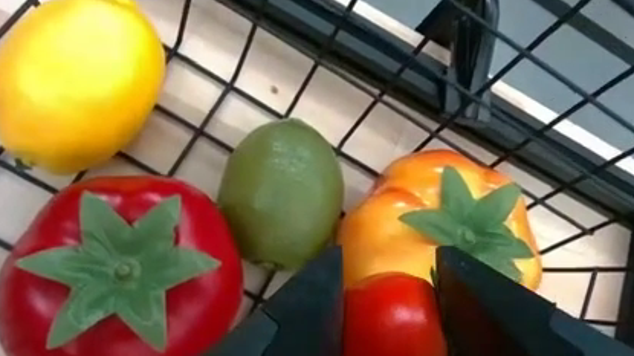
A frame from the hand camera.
Of the surface at x=591, y=55 and the surface at x=187, y=286, the one farther from the camera is the surface at x=591, y=55.
The depth of the surface at x=257, y=0 is 9.0 in.
In this photo, of the surface at x=257, y=109 and the surface at x=60, y=144, the more distant one is the surface at x=257, y=109.
